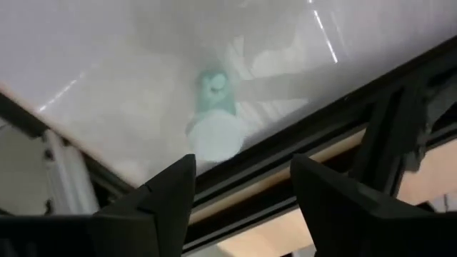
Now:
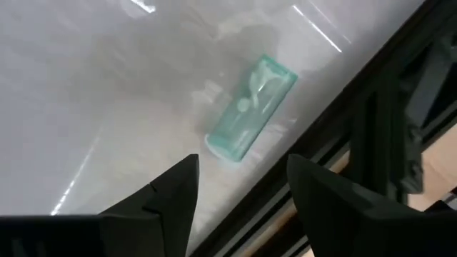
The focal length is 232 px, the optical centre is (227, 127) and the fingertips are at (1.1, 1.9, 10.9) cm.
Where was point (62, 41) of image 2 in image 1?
out of view
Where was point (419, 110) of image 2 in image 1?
[435, 113]
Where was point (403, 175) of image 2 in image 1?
[409, 153]
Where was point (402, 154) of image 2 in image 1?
[414, 139]
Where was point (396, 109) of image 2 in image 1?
[417, 107]
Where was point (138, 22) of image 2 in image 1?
out of view
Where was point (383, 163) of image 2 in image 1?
[395, 141]
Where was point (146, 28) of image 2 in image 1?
out of view
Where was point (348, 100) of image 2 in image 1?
[371, 91]
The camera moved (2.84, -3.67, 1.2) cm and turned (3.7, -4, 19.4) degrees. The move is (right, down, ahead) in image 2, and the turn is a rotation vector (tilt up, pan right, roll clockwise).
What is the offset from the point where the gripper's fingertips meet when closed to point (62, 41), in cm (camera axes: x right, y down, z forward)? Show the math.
In image 1: out of view, so can't triangulate
Depth by eye ≈ 10.9 cm
Right of the camera ≈ -7.9 cm
Down from the camera ≈ -4.1 cm
Offset = (right, down, depth) - fingertips = (-7.9, -4.1, 10.9) - (1.1, 1.9, 10.9) = (-9.0, -6.0, 0.0) cm
Between the fingers? no
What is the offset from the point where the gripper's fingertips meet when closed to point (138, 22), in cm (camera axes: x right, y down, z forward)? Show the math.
In image 1: out of view, so can't triangulate
Depth by eye ≈ 10.9 cm
Right of the camera = (x - centre x) × depth / focal length = (138 - 227) × 10.9 / 232 = -4.2 cm
Down from the camera = (y - centre y) × depth / focal length = (22 - 127) × 10.9 / 232 = -4.9 cm
Offset = (right, down, depth) - fingertips = (-4.2, -4.9, 10.9) - (1.1, 1.9, 10.9) = (-5.3, -6.8, 0.0) cm
Between the fingers? no
